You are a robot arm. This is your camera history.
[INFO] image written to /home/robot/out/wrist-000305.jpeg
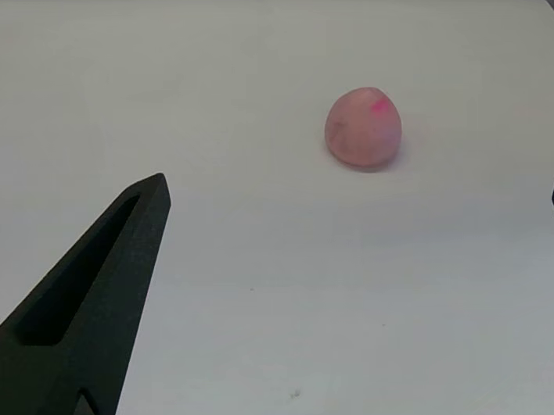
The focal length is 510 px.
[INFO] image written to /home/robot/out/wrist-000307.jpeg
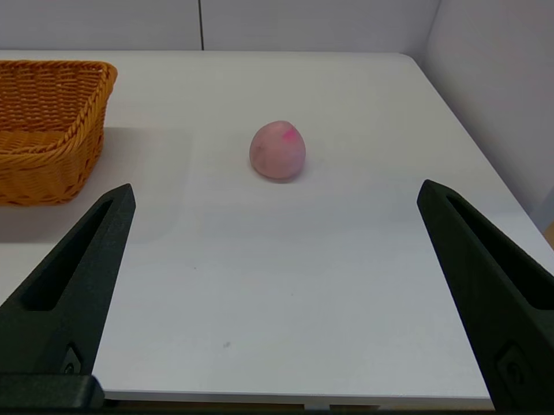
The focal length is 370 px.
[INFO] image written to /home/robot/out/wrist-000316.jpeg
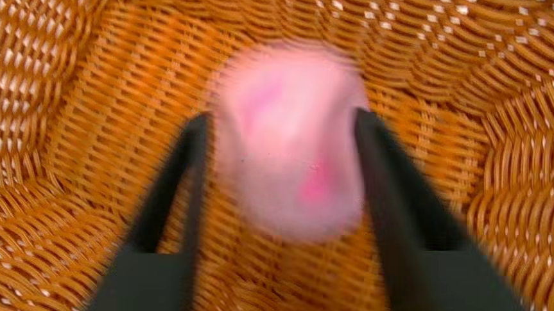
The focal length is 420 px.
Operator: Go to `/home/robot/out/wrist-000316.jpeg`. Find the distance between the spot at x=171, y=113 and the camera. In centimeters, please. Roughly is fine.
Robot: Approx. 23 cm.
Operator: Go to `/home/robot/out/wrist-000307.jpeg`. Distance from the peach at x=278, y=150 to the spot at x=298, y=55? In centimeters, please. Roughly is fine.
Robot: Approx. 35 cm.
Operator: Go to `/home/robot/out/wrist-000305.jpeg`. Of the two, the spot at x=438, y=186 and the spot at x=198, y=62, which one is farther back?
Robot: The spot at x=198, y=62.
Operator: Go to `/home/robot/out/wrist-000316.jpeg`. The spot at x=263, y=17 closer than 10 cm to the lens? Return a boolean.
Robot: False
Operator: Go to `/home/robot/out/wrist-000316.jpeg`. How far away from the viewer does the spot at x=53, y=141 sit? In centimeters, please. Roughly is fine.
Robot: Approx. 24 cm.
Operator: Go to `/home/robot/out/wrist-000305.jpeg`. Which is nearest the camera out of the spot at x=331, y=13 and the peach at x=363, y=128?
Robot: The peach at x=363, y=128.
